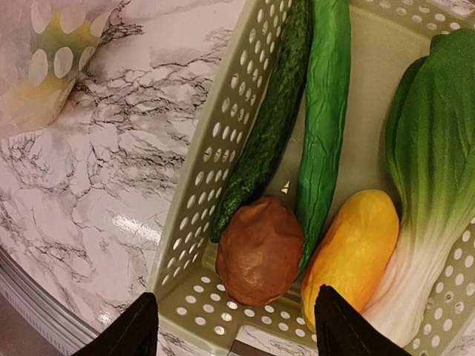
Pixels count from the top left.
**Which direction, left or right from the camera's perspective, does the bok choy travel if someone pushes it directly toward the cucumber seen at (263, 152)?**
left

**To set a block down between the bok choy and the cucumber in the image, which side of the cucumber should it go on, left or right?**
right

